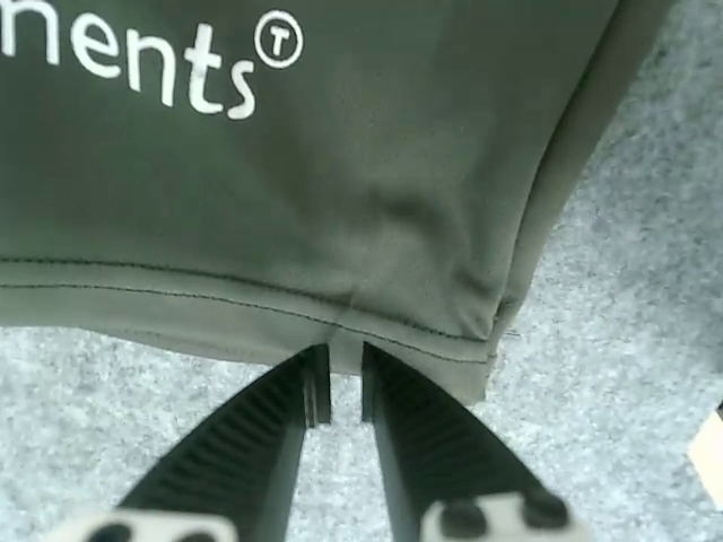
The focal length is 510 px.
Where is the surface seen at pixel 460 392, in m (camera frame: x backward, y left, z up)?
(-0.159, -0.031, -0.037)

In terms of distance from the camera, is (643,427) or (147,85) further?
(643,427)

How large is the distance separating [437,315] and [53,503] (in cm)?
14.6

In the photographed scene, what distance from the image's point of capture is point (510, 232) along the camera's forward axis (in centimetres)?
14.5

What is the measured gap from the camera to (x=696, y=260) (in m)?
0.174

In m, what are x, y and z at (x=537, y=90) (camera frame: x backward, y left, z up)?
(-0.132, -0.046, 0.047)

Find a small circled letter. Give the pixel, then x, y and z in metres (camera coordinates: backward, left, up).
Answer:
(279, 38), at (-0.122, 0.019, 0.056)

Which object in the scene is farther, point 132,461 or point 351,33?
point 132,461

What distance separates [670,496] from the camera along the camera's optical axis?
0.746ft

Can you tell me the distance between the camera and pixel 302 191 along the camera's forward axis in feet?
0.430

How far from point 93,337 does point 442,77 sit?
0.123m

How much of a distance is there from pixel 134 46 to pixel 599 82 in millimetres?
116

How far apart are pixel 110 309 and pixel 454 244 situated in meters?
0.094

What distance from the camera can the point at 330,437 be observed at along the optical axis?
0.601ft

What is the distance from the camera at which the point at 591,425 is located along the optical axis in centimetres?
20.0

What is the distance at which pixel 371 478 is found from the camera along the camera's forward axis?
0.194 m

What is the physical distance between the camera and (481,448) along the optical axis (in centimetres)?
9.3
